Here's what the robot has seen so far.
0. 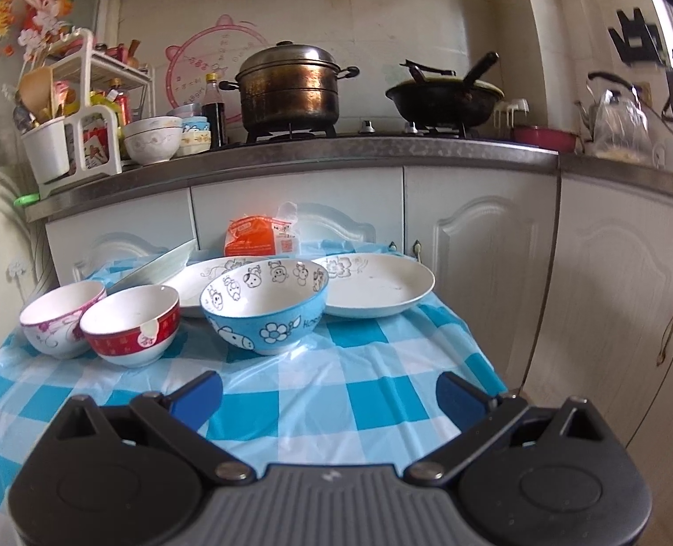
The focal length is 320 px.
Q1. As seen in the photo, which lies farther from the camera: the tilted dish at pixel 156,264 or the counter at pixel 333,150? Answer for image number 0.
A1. The counter

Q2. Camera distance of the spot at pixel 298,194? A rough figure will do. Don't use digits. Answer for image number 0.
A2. Fifty-nine centimetres

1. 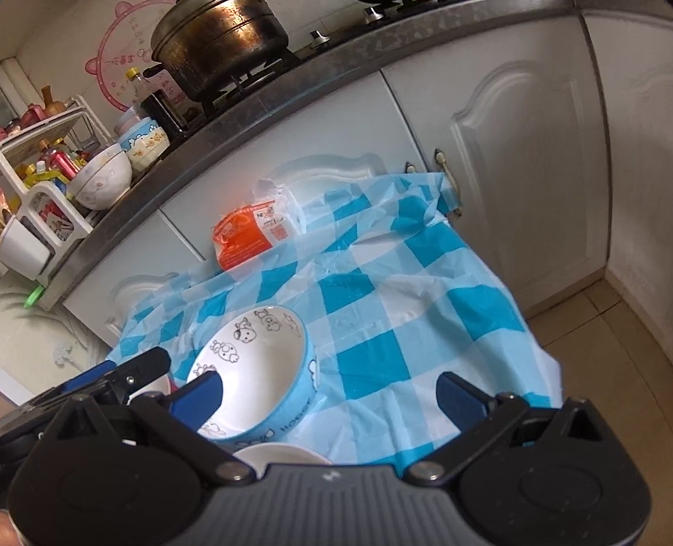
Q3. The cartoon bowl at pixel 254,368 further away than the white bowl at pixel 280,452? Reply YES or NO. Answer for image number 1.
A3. YES

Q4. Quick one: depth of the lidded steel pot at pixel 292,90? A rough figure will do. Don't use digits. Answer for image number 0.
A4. Sixty-six centimetres

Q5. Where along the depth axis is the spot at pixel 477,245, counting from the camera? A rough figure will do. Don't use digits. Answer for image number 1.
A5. Fifty-nine centimetres

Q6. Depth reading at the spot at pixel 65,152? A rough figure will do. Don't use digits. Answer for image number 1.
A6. Fifty-one centimetres

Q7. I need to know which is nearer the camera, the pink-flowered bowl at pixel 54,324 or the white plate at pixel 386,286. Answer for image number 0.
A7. The pink-flowered bowl

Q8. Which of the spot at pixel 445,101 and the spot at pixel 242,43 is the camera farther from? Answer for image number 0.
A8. The spot at pixel 242,43

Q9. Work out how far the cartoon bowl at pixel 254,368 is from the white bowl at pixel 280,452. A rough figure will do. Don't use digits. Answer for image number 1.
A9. Thirteen centimetres

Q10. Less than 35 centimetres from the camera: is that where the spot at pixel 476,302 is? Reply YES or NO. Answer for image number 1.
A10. YES

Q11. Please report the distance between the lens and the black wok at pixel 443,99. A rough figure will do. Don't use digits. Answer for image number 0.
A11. Sixty-nine centimetres

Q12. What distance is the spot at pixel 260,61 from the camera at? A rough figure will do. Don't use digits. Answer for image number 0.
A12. Sixty-four centimetres

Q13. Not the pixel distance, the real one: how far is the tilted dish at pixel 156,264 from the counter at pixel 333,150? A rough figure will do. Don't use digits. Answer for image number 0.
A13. Thirty-five centimetres

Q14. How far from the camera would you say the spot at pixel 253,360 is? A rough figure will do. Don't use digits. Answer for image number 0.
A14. Twenty-eight centimetres

